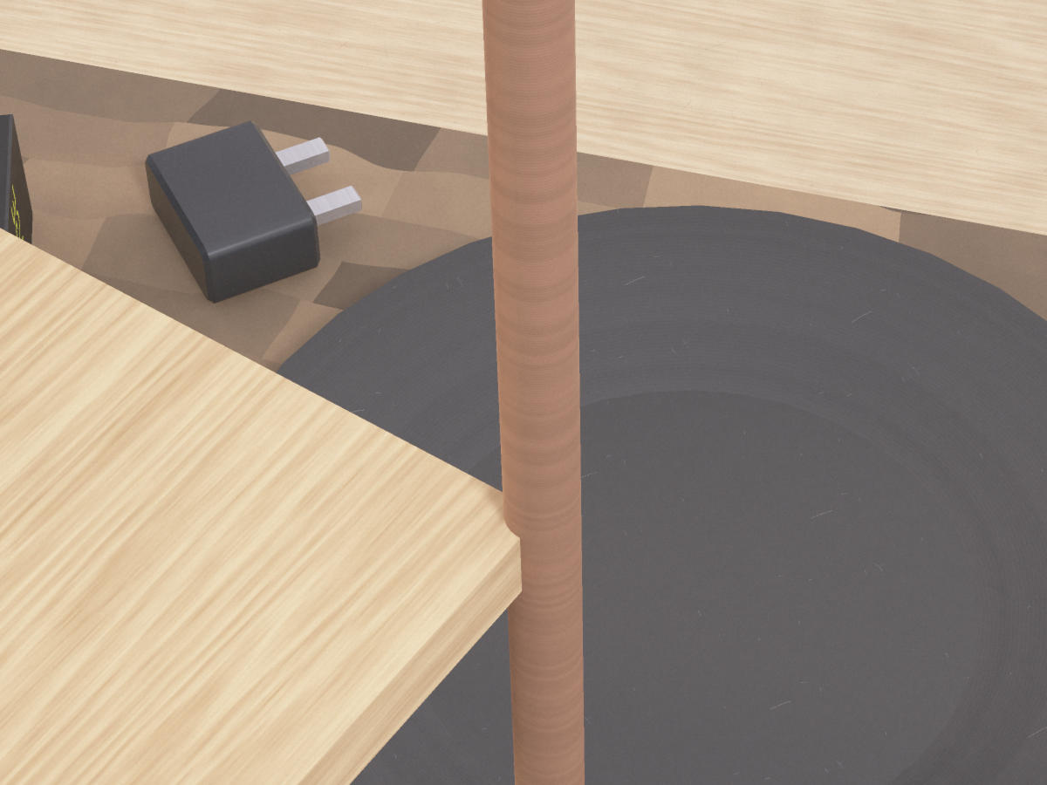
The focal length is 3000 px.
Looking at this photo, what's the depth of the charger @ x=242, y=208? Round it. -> Roughly 0.81 meters from the viewpoint.
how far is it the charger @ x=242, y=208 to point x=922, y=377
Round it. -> It comes to 0.19 meters.
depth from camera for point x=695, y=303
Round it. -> It's roughly 0.79 meters from the lens.
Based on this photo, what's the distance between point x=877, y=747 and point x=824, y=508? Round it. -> Straight line: 0.07 meters.
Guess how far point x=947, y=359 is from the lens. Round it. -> About 0.78 meters from the camera.
